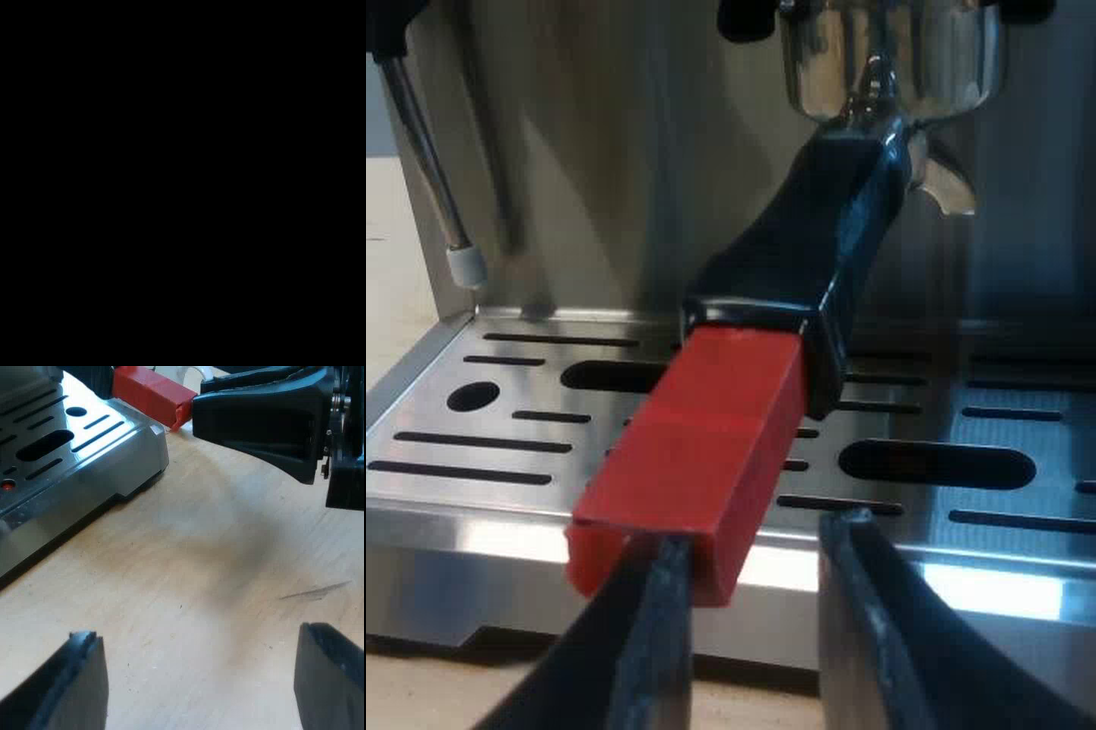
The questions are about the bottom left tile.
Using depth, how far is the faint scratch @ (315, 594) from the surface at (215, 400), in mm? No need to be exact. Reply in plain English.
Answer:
Roughly 201 mm.
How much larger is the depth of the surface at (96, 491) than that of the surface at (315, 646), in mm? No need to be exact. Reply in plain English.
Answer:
Looks like 269 mm.
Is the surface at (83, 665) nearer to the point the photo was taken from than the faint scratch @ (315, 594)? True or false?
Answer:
True
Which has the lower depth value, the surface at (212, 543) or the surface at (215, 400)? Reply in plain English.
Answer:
The closer one is the surface at (215, 400).
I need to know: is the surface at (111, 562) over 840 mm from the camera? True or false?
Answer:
False
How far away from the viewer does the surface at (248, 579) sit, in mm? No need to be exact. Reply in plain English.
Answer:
I'd say 377 mm.
